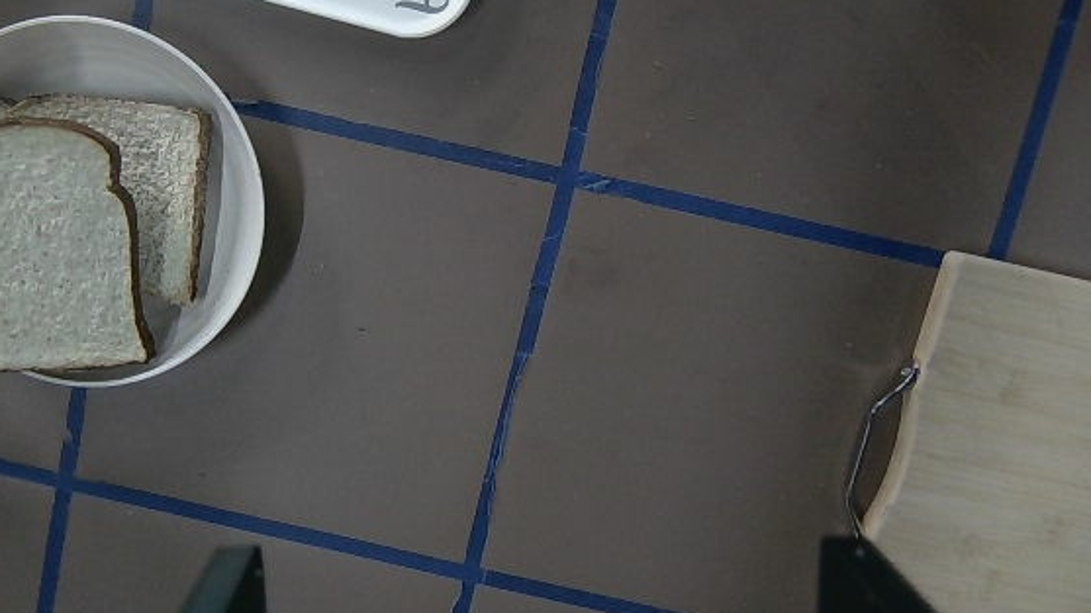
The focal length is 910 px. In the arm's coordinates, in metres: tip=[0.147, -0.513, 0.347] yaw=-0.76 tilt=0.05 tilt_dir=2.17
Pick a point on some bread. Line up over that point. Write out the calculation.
Bread: at (30, 228)
Going straight down, the gripper lands at: (520, 285)
Offset right in the picture ~ -0.253 m
Offset up in the picture ~ 0.038 m
Picture right, in the arm's axes = (cos(yaw), sin(yaw)) = (cos(-0.76), sin(-0.76)) = (0.725, -0.689)
Picture up, in the arm's axes = (-sin(yaw), cos(yaw)) = (0.689, 0.725)
Move = offset right * picture right + offset up * picture up = -0.253 * (0.725, -0.689) + 0.038 * (0.689, 0.725) = (-0.157, 0.202) m
New position = tip + move = (0.147, -0.513) + (-0.157, 0.202) = (-0.010, -0.311) m
Length of the move = sqrt((-0.157)**2 + 0.202**2) = 0.256 m
Lined up to begin with (within 0.02 m)? 0.256 >= 0.02, so no
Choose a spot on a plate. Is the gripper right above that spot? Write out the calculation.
Plate: at (44, 55)
Going straight down, the gripper lands at: (520, 285)
Offset right in the picture ~ -0.255 m
Offset up in the picture ~ 0.129 m
Picture right, in the arm's axes = (cos(yaw), sin(yaw)) = (cos(-0.76), sin(-0.76)) = (0.725, -0.689)
Picture up, in the arm's axes = (-sin(yaw), cos(yaw)) = (0.689, 0.725)
Move = offset right * picture right + offset up * picture up = -0.255 * (0.725, -0.689) + 0.129 * (0.689, 0.725) = (-0.096, 0.269) m
New position = tip + move = (0.147, -0.513) + (-0.096, 0.269) = (0.051, -0.244) m
Length of the move = sqrt((-0.096)**2 + 0.269**2) = 0.286 m
Lined up (within 0.02 m)? 0.286 >= 0.02, so no
